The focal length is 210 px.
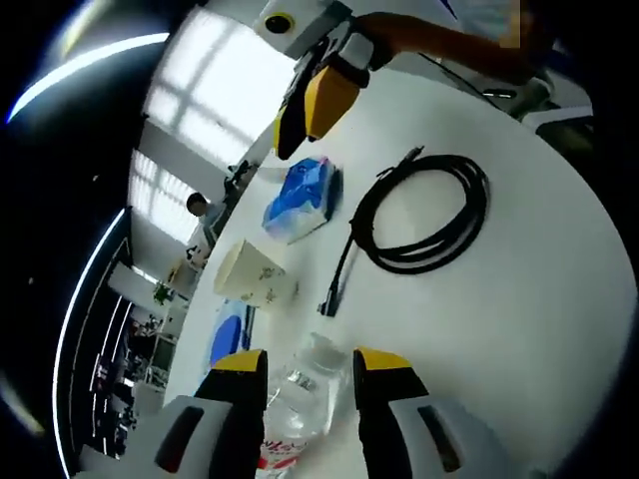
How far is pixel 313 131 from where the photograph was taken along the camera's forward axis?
4.14 inches

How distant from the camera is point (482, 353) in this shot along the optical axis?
8.1cm

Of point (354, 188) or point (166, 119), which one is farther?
point (166, 119)

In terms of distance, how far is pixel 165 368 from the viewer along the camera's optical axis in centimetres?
183.6

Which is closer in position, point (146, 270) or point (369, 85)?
point (369, 85)

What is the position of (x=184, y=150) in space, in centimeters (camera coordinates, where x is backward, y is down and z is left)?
(-228.3, -145.5, 183.3)

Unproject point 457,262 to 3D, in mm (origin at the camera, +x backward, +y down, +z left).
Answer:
(-122, 6, -98)

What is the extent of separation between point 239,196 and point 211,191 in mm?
1031

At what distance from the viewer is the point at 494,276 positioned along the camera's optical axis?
0.096 meters

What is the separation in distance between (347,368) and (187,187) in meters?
3.608

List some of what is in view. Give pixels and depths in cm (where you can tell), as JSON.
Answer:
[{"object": "white table", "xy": [539, 299]}, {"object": "blue packet", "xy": [301, 200], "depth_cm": 28.2}, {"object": "coiled black cable", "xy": [424, 215]}, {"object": "clear bottle", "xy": [300, 394]}, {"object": "paper cup", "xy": [254, 273], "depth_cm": 21.4}]

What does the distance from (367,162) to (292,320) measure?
0.240m

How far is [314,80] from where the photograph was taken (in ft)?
0.325

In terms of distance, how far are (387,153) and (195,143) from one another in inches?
115.53

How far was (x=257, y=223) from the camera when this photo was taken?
0.566 meters

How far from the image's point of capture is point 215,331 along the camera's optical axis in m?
0.369

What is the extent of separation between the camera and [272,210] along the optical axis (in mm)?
301

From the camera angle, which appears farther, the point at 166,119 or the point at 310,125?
the point at 166,119
